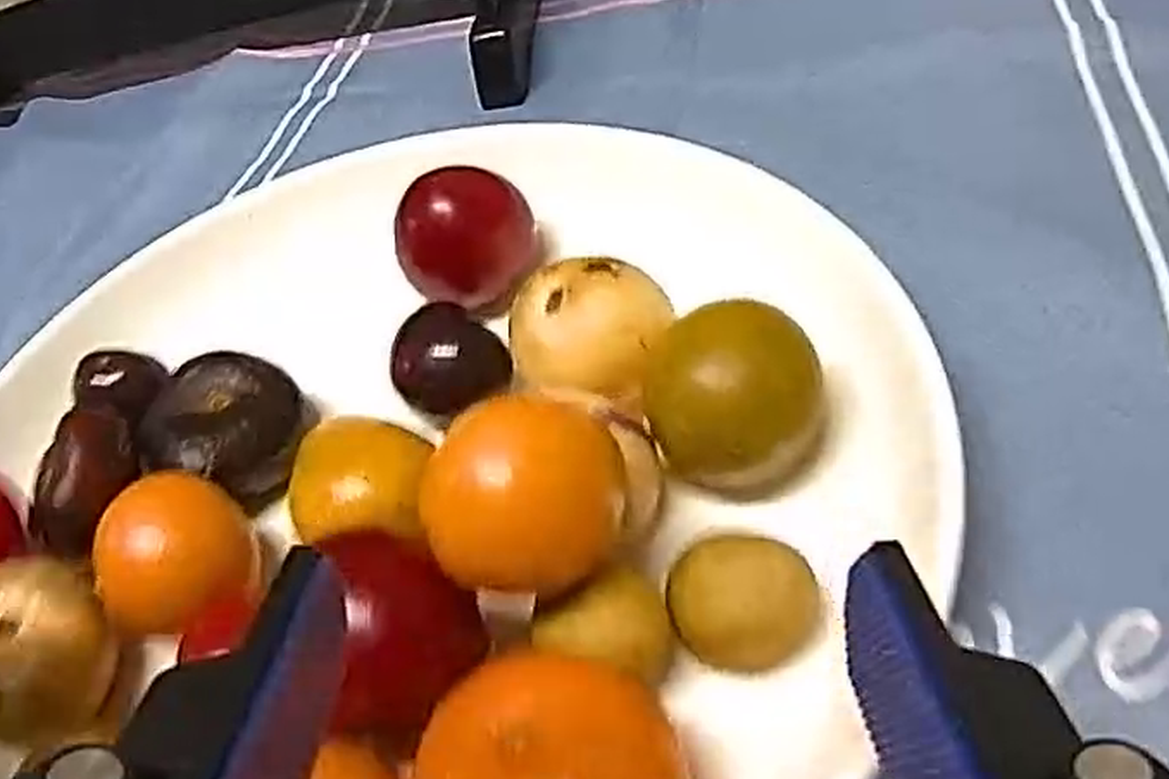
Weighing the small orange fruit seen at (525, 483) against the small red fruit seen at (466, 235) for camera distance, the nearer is the small orange fruit.
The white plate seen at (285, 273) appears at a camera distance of 30.7 cm.
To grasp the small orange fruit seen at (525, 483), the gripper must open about 3.5 cm.
